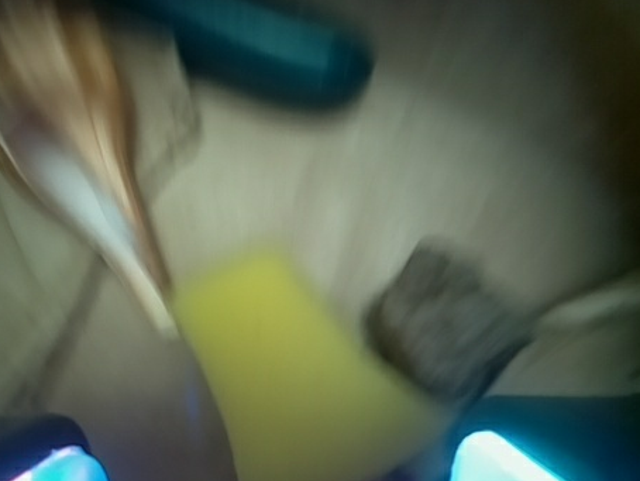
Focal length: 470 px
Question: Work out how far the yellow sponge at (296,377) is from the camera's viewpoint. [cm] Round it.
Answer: 9

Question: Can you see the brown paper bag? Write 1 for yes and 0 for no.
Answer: 0

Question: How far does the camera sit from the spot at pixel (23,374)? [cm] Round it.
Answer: 10

